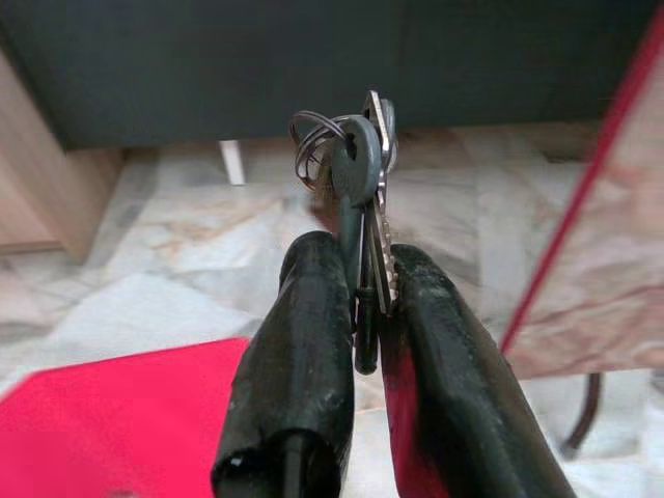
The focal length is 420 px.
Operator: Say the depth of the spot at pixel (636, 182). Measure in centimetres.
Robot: Approximately 32.9 centimetres.
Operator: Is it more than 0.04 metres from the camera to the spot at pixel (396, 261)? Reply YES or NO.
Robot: YES
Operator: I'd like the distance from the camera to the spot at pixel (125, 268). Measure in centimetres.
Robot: Looks like 100.4 centimetres.
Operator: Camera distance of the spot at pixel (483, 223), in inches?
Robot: About 42.3 inches from the camera.
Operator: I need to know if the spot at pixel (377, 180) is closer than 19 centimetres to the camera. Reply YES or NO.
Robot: YES
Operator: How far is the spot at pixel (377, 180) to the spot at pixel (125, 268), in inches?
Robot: Best guess: 41.3 inches.
